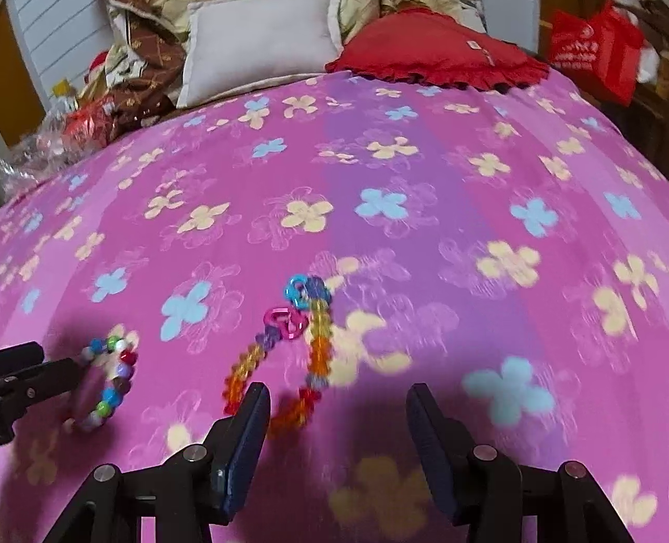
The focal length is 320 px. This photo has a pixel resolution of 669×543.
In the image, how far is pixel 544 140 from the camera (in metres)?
0.277

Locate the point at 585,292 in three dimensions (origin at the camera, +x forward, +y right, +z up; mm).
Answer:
(152, 154, -7)

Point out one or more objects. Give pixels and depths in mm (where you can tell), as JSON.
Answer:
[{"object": "red cushion", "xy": [438, 51], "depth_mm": 418}, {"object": "red bag", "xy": [594, 56]}, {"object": "white pillow", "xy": [267, 36]}]

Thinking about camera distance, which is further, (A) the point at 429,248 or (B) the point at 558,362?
(A) the point at 429,248

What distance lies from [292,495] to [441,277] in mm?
136

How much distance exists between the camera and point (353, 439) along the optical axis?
0.123m

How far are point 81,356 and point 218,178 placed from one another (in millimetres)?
201

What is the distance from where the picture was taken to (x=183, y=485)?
0.056 meters

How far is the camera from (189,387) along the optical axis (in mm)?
148

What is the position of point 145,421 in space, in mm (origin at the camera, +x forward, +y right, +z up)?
(136, -103, -78)

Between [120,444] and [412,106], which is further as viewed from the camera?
[412,106]

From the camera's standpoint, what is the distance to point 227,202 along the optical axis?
25.7 cm

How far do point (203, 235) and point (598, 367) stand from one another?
0.902 ft

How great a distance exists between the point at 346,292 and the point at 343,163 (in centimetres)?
14.4

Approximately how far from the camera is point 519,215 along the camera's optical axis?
202mm

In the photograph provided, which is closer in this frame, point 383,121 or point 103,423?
point 103,423

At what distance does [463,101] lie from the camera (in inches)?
14.27

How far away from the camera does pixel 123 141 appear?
50.3cm
